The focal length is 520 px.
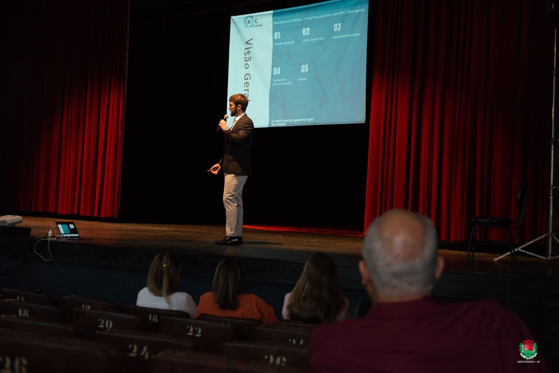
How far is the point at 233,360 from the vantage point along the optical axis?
42.9 inches

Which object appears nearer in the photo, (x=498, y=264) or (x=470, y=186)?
(x=498, y=264)

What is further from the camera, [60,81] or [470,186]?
[60,81]

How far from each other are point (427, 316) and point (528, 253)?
11.8 feet

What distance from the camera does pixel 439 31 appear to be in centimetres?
562

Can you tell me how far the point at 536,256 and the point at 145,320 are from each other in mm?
3733

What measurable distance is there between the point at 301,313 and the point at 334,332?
1.31 m

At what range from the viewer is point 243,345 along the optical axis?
1.36 meters

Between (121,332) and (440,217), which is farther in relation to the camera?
(440,217)

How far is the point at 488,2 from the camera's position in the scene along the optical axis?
534 centimetres

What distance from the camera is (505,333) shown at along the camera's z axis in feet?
3.43

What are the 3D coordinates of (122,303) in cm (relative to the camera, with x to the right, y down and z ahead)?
(-130, 97, 430)

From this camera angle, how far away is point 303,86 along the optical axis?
6684 mm

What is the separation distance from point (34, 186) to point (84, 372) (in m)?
8.10

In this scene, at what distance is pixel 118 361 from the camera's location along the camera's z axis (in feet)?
3.81

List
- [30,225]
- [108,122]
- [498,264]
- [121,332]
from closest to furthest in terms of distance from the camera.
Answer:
1. [121,332]
2. [498,264]
3. [30,225]
4. [108,122]

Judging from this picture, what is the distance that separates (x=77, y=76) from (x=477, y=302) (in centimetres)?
816

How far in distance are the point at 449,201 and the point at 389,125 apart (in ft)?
3.60

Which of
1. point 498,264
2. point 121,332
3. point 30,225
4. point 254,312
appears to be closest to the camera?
point 121,332

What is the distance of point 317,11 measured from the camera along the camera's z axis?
6598 mm

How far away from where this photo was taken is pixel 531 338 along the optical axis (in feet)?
3.65

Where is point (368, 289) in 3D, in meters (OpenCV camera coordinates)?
(0.20, 0.23, 1.15)

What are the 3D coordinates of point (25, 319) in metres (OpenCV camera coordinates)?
(-0.74, 0.39, 1.52)
